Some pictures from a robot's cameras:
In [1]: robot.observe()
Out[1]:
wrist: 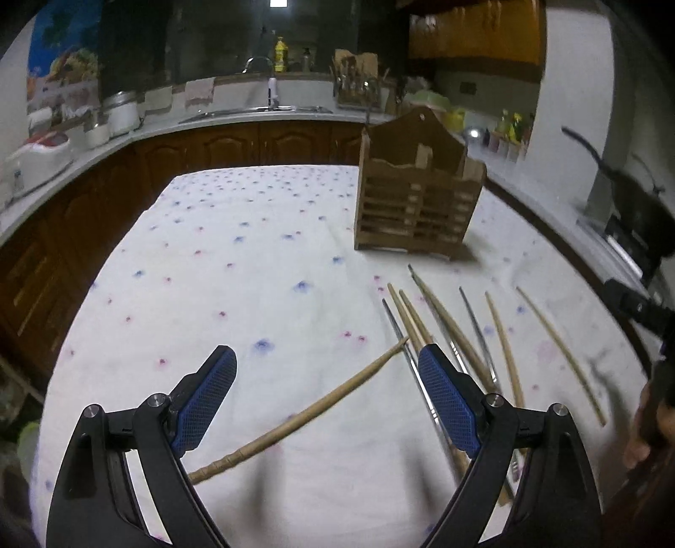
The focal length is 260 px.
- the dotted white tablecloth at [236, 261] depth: 0.288 metres
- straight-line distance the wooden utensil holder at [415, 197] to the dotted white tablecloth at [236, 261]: 0.216 metres
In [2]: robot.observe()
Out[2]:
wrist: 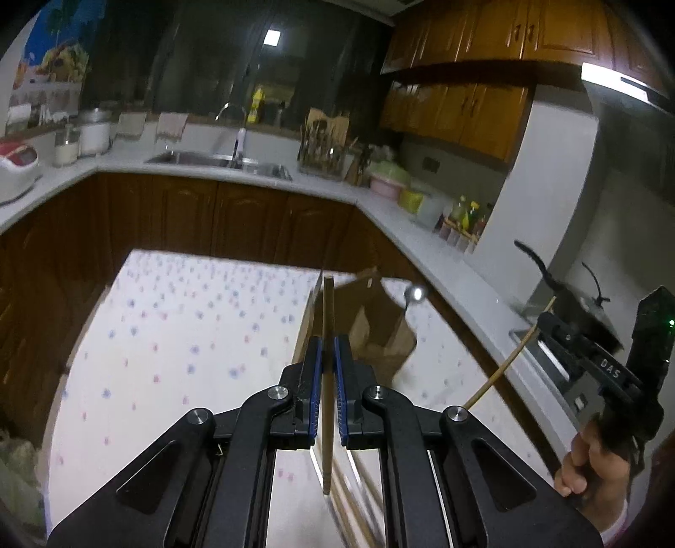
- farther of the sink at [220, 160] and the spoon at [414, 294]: the sink
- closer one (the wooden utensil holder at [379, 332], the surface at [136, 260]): the wooden utensil holder at [379, 332]
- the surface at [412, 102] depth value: 1.291 metres
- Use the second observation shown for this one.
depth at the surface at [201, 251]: 1.272 metres
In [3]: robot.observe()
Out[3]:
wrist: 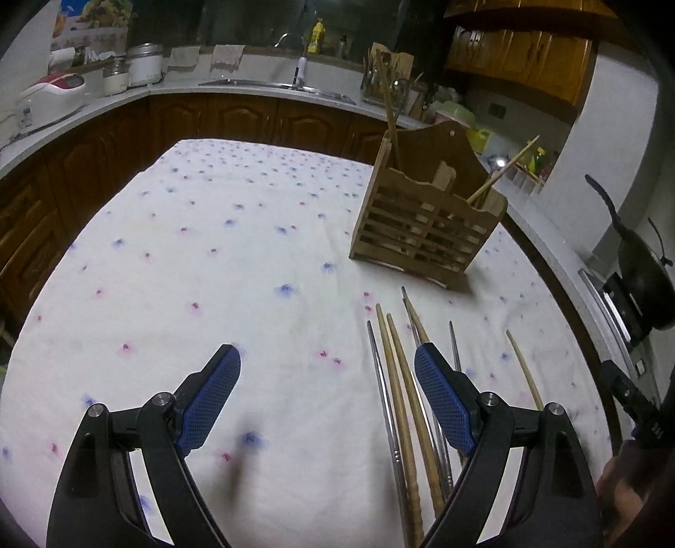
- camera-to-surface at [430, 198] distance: 0.232 metres
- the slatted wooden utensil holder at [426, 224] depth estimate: 0.253 metres
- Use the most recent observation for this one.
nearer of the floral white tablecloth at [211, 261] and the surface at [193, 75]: the floral white tablecloth at [211, 261]
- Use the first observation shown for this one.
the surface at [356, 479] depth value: 0.131 metres
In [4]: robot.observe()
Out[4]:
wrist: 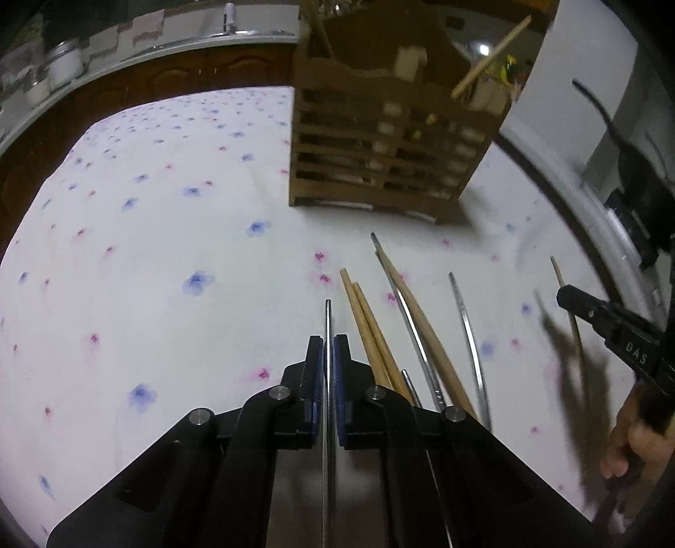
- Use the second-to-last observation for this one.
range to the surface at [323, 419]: 0.166 metres
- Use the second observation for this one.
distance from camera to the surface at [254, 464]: 0.047 metres
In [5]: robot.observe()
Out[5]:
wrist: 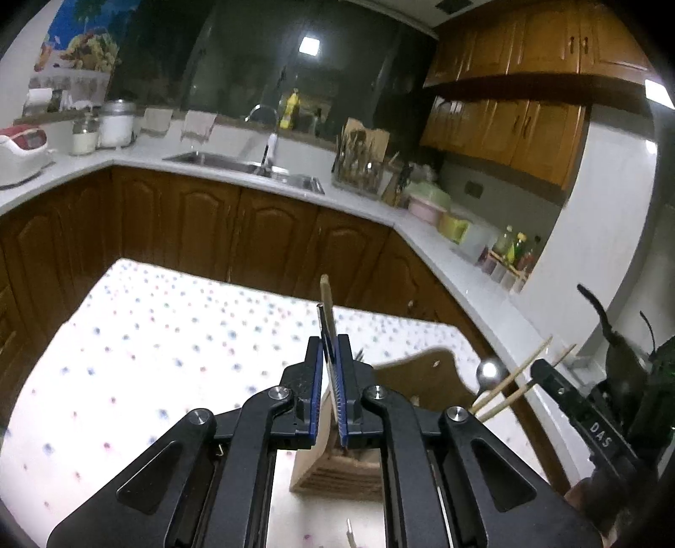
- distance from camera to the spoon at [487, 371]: 0.196 metres
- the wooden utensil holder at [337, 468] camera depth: 0.149 metres
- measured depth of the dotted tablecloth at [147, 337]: 0.290 metres
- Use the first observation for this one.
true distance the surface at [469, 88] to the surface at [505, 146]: 0.732 metres
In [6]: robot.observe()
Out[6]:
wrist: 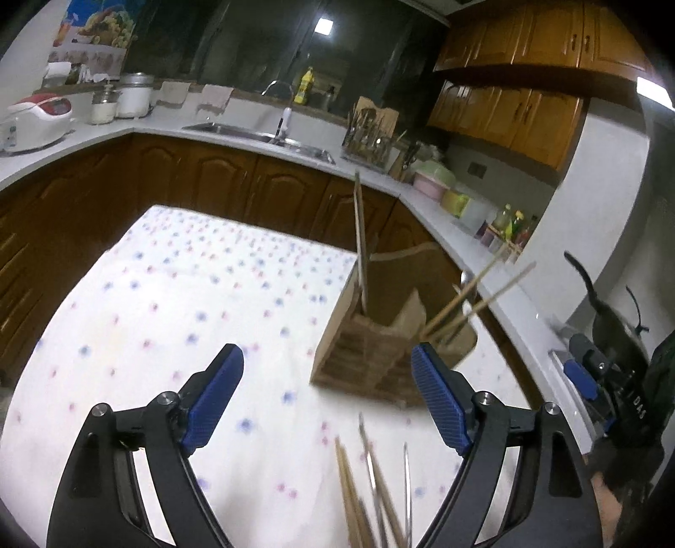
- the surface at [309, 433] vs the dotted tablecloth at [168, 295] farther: the dotted tablecloth at [168, 295]
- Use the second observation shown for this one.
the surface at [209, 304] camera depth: 0.448 metres
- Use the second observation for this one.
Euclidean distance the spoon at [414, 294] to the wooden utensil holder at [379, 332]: 0.075 metres
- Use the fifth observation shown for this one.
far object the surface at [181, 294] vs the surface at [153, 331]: the surface at [181, 294]
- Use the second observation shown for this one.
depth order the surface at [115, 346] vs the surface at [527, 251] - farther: the surface at [527, 251]
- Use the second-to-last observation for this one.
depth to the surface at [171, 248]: 1.116 metres
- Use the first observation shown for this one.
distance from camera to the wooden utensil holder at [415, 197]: 0.270 metres
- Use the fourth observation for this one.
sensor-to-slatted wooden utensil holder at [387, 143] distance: 0.155 metres
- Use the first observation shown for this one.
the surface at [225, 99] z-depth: 1.328 metres
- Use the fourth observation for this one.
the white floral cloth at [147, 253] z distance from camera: 0.155 metres
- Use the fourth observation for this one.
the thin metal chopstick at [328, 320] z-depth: 0.149 metres
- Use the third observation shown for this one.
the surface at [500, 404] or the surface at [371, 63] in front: the surface at [500, 404]
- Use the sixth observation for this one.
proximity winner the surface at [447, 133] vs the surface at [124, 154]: the surface at [124, 154]
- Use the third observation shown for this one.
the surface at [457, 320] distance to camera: 0.270 metres
